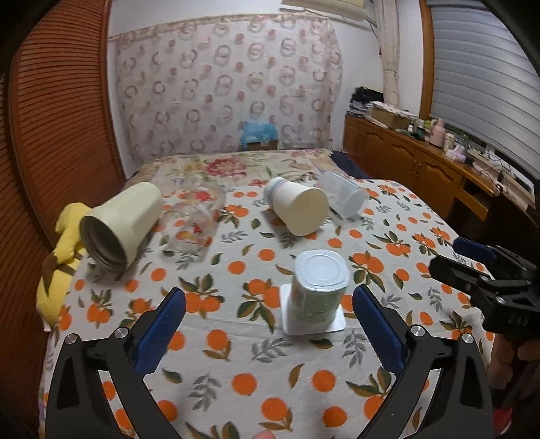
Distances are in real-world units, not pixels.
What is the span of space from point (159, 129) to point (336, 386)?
90.83 inches

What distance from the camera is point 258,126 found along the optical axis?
1922mm

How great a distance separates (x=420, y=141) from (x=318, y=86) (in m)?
1.17

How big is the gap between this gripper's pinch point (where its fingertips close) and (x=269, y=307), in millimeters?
85

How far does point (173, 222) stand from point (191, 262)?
0.10 m

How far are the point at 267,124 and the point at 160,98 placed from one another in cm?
114.9

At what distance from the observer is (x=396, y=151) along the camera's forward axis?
1374 mm

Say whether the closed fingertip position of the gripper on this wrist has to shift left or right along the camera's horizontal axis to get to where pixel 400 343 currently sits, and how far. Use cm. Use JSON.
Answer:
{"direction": "right", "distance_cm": 5.0}

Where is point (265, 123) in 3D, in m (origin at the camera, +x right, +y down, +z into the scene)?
(-0.040, -1.087, 1.930)

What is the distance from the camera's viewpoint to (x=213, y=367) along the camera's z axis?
149 mm

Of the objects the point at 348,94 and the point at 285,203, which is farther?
the point at 348,94

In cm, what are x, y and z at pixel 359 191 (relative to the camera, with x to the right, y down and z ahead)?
(13.5, -5.8, 29.0)

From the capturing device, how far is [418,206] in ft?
1.20

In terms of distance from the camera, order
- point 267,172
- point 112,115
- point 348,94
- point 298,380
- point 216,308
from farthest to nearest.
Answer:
point 348,94
point 112,115
point 267,172
point 216,308
point 298,380

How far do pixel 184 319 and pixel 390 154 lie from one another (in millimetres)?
1839

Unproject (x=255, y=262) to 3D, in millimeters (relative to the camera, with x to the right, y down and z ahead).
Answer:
(-17, 40, 252)

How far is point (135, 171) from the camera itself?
6.265 feet

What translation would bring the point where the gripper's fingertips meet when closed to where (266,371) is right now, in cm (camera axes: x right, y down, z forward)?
(-0.2, 8.7, 1.8)

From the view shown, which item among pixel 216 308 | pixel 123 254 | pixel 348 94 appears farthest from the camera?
pixel 348 94

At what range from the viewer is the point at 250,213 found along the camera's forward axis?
13.19 inches

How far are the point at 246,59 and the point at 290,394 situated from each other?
2.26 m

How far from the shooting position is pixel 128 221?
214 millimetres

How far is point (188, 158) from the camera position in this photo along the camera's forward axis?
1.30 metres

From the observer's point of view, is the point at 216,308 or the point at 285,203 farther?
the point at 285,203

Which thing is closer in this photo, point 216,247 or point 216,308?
point 216,308

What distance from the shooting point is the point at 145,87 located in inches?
55.61

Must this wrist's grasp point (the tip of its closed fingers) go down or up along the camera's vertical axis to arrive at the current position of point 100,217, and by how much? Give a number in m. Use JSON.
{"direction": "up", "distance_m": 0.049}
